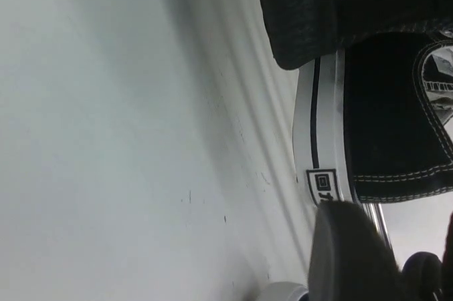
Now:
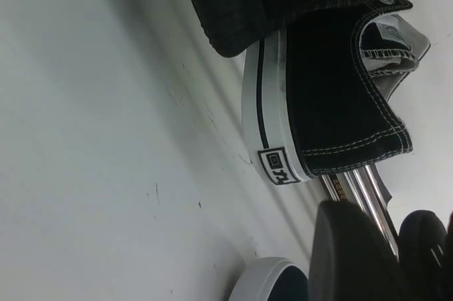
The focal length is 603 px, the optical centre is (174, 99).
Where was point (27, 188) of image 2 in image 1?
[78, 177]
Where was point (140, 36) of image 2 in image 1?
[187, 39]
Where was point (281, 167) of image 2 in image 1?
[328, 190]
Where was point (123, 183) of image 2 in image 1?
[161, 185]
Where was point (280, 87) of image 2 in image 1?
[337, 107]
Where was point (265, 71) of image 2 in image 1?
[321, 90]
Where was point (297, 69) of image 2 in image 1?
[355, 91]
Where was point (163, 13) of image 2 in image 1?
[208, 19]
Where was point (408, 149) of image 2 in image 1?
out of view
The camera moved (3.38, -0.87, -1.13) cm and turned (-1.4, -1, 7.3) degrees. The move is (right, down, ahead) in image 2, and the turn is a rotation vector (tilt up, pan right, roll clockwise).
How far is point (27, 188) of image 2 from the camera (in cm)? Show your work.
Match in image 1: (78, 177)
Lens distortion: small
With the camera's turn undone = (78, 177) rotated by (1.4, 1, -7.3) degrees = (99, 173)
Disparity in x = 99 - 27 = 72 px
Pixels from centre = 99 - 174 = -75 px
Depth = (focal length * move right - pixels from centre * move ahead) / disparity = (603 * 3.38 - (-75) * (-1.13)) / 72 = (2038.14 - 84.75) / 72 = 1953.39 / 72 = 27.1 cm
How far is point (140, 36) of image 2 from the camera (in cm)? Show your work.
Match in image 1: (187, 39)
Lens distortion: small
With the camera's turn undone = (187, 39) rotated by (1.4, 1, -7.3) degrees = (189, 22)
Disparity in x = 189 - 140 = 49 px
Pixels from centre = 189 - 174 = 15 px
Depth = (focal length * move right - pixels from centre * move ahead) / disparity = (603 * 3.38 - 15 * (-1.13)) / 49 = (2038.14 - (-16.95)) / 49 = 2055.09 / 49 = 41.9 cm
